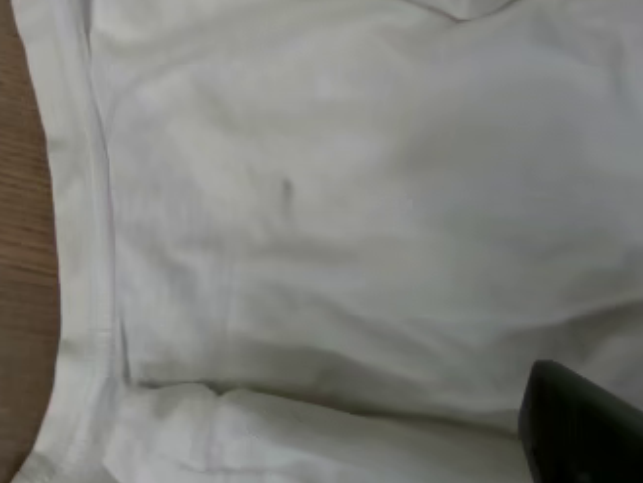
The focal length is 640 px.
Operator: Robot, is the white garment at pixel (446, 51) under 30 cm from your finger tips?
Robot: Yep.
